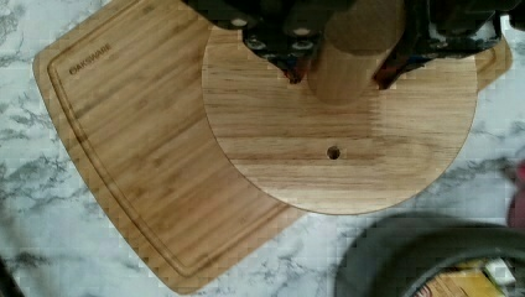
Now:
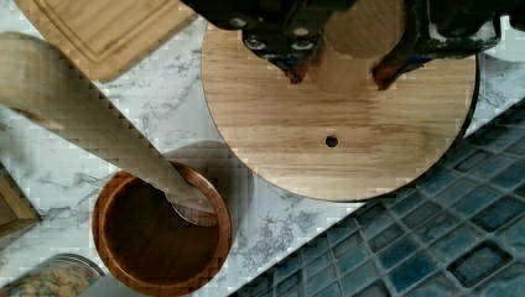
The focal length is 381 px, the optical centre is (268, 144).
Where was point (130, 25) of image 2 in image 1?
[223, 239]
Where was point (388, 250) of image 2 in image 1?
out of view
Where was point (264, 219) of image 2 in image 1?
out of view
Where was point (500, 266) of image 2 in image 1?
out of view
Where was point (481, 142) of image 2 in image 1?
out of view
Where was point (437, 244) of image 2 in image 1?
out of view
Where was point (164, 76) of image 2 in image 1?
[250, 284]
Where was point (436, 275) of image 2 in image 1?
out of view
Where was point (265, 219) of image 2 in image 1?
out of view
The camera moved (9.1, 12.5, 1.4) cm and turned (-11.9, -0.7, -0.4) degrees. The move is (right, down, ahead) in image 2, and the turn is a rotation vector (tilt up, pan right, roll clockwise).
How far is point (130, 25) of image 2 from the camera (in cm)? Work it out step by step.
Match in image 1: (223, 239)
Lens distortion: small
Without the rotation = (223, 239) rotated by (11.9, 0.7, 0.4) degrees = (229, 158)
Disparity in y = 158 - 25 = 133 px
Pixels from centre = 158 - 144 = 14 px
Depth = (focal length * move down - pixels from centre * move ahead) / disparity = (381 * 12.5 - 14 * 1.4) / 133 = (4762.5 - 19.6) / 133 = 4742.9 / 133 = 35.7 cm
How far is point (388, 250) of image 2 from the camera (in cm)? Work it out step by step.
Match in image 1: out of view, so can't triangulate
Depth by eye: about 30.0 cm
